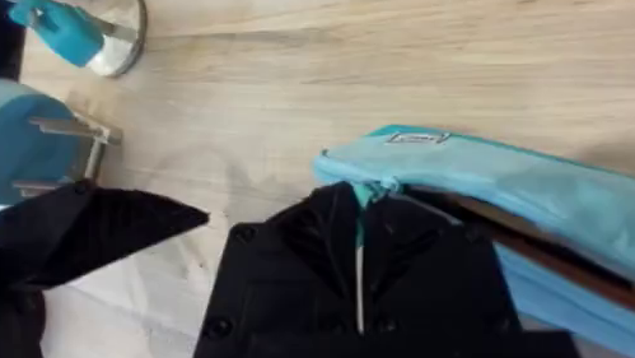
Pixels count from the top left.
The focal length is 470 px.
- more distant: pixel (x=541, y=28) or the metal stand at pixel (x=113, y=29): The metal stand at pixel (x=113, y=29)
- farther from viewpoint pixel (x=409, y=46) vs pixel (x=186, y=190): Pixel (x=186, y=190)
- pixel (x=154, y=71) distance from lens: 19.2 inches
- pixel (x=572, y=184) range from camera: 8.0 inches
